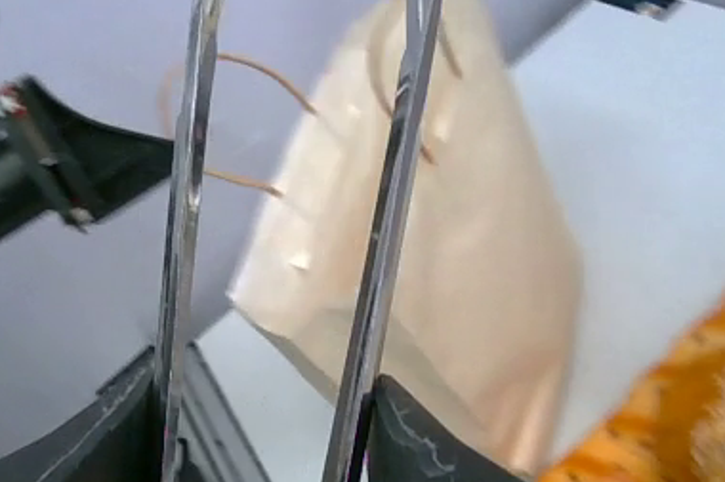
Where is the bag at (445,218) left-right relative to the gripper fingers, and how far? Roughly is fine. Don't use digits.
ten centimetres right
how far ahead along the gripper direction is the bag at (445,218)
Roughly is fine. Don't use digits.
twenty-eight centimetres
